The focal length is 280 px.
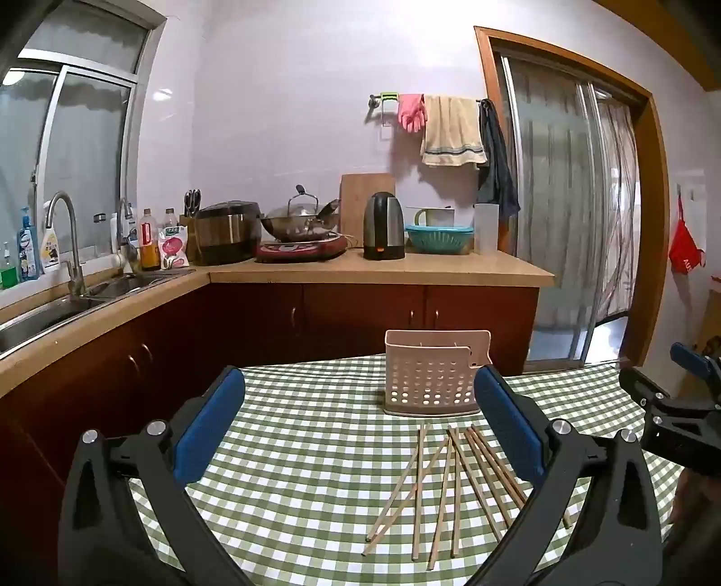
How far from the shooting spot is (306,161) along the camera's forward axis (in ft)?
4.156

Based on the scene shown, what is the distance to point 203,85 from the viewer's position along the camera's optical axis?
1.200 m

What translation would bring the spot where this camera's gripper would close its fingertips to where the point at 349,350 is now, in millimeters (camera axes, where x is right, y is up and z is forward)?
(-32, -153, 740)

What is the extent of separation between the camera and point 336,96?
1.158m

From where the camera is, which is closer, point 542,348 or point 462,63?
point 462,63

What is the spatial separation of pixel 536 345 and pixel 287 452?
1814 mm

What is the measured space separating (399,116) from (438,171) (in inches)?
12.81

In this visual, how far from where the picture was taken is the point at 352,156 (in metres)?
1.234

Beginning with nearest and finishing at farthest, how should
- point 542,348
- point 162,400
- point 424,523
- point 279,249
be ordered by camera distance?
1. point 424,523
2. point 162,400
3. point 279,249
4. point 542,348

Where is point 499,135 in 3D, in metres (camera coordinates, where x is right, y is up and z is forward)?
(0.639, 0.714, 1.014)

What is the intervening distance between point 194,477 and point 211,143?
1.753m

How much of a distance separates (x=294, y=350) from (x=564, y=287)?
1686mm

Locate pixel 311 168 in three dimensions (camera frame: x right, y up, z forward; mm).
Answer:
(-242, 609, 1273)

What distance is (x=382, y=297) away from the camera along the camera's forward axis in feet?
2.651

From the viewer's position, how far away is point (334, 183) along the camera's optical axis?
4.196ft

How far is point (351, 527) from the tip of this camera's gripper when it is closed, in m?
0.278

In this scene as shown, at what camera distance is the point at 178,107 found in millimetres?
1101

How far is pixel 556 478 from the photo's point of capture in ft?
0.151

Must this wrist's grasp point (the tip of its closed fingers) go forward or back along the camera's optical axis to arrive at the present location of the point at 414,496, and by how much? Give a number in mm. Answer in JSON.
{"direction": "forward", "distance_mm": 160}

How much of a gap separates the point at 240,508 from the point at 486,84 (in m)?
1.735

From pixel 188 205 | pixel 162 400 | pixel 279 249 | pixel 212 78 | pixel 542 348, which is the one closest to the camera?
pixel 162 400

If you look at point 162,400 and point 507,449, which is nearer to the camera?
point 507,449

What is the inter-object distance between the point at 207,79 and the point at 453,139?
155.7 cm

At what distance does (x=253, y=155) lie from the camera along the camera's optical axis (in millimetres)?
1288

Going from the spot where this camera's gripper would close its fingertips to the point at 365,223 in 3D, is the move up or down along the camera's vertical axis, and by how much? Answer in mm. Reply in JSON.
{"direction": "up", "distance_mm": 269}

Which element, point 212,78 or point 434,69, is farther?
point 212,78

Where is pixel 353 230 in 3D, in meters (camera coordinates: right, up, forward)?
(-0.030, 0.282, 1.270)
